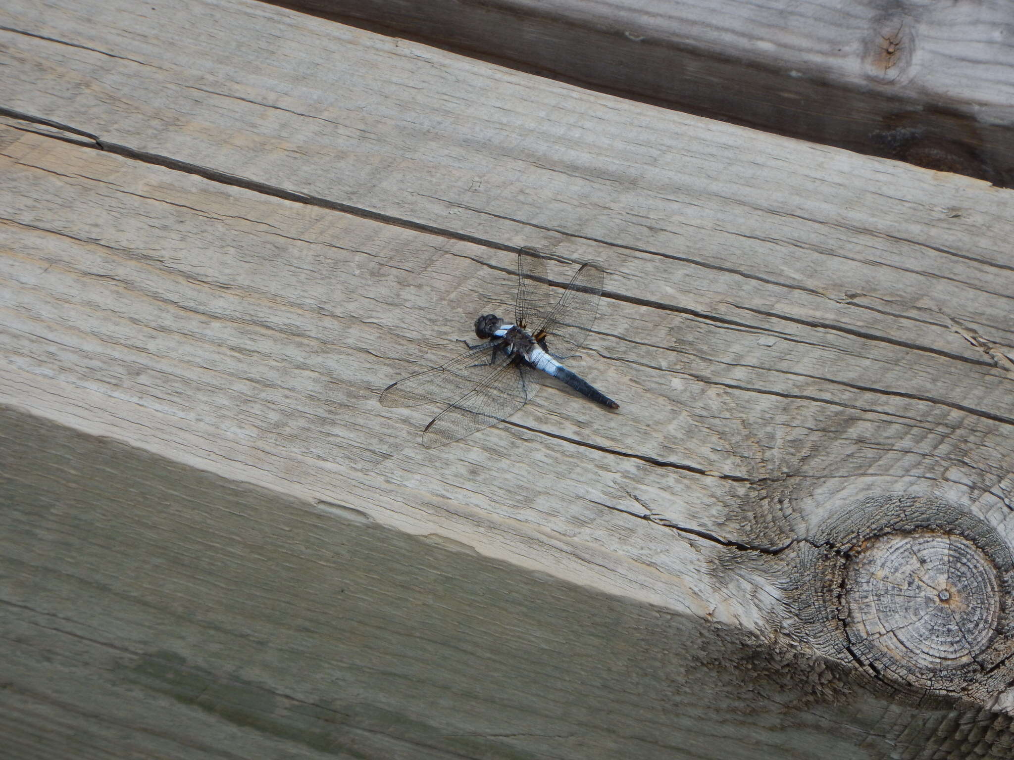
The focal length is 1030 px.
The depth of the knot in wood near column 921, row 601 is 225 millimetres.
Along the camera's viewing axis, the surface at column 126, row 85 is 292 millimetres out.
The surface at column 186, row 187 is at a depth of 276 millimetres.
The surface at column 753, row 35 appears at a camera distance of 303 millimetres.
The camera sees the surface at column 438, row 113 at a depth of 290 millimetres.
